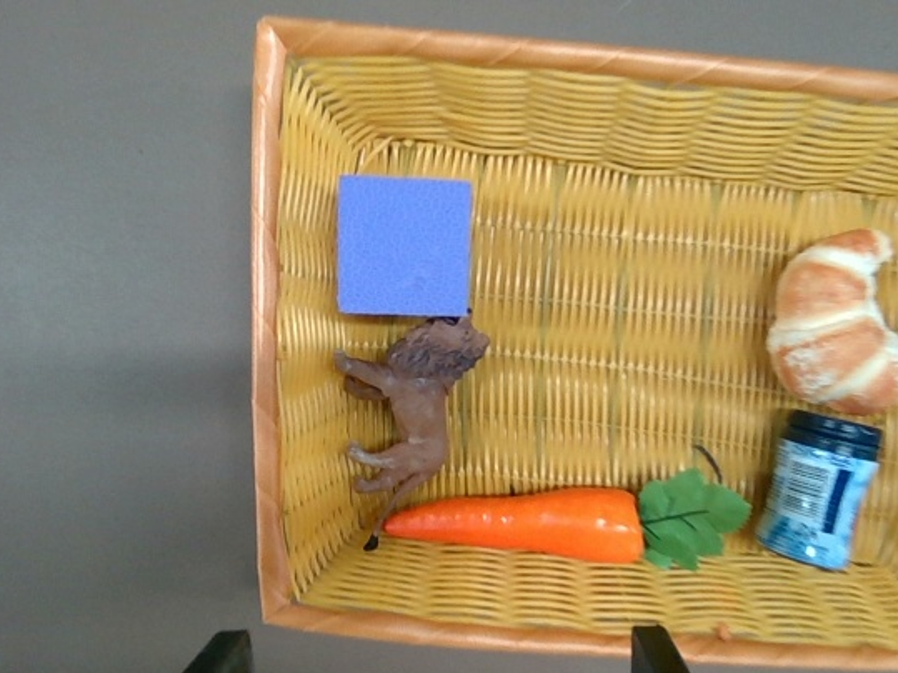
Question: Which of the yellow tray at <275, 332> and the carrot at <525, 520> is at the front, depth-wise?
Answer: The yellow tray

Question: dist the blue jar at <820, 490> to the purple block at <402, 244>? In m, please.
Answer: 0.25 m

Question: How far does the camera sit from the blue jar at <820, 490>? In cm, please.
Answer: 34 cm

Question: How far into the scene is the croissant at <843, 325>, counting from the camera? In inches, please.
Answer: 13 in

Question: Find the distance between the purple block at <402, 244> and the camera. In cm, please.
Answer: 29 cm

